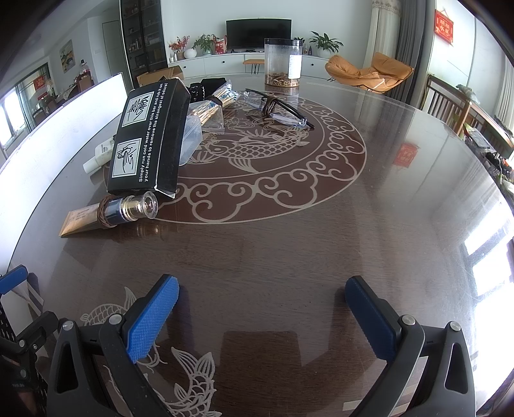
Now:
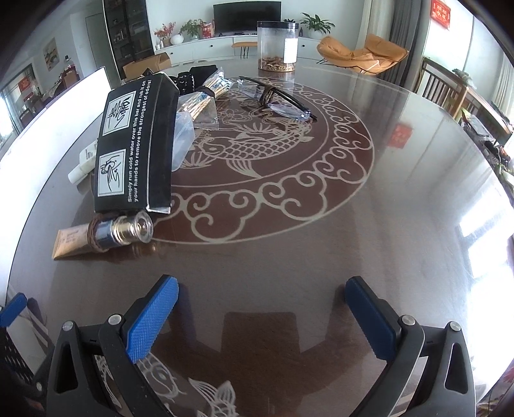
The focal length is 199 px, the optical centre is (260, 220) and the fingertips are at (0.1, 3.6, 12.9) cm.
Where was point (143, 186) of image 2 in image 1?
[153, 169]
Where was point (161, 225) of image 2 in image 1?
[166, 208]
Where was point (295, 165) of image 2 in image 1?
[290, 164]
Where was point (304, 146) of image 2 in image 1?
[300, 149]
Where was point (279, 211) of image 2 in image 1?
[271, 200]
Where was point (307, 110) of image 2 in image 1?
[304, 118]
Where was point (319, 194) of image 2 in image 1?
[310, 188]
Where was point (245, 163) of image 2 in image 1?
[245, 161]
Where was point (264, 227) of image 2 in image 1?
[257, 212]
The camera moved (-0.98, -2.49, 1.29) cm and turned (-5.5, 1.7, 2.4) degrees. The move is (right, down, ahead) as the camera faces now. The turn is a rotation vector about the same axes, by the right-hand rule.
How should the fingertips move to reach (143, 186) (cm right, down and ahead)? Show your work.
Match in image 1: (153, 169)
Lens distortion: too large to triangulate
Estimated depth ≈ 10.8 cm
Right of the camera ≈ -7.3 cm
Down from the camera ≈ -2.1 cm
From the fingertips = (right, down, depth) − fingertips = (-7.3, -2.1, 10.8) − (0.1, 3.6, 12.9) = (-7.4, -5.7, -2.1) cm
Between the fingers? no
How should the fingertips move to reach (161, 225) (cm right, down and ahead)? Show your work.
Match in image 1: (166, 208)
Lens distortion: small
Corrected for the turn = (166, 208) rotated by (5.5, -1.7, -2.4) degrees = (157, 193)
Shift in y = 193 − 225 = -32 px
Pixels from centre = 193 − 220 = -27 px
Depth = (focal length × move down − pixels from centre × move ahead) / shift = (199 × (-2.49) − (-27) × 1.29) / (-32) = (-495.51 − (-34.83)) / (-32) = -460.68 / (-32) = 14.4 cm
Right of the camera ≈ -7.8 cm
Down from the camera ≈ 0.4 cm
From the fingertips = (right, down, depth) − fingertips = (-7.8, 0.4, 14.4) − (0.1, 3.6, 12.9) = (-7.9, -3.2, 1.5) cm
Between the fingers? no
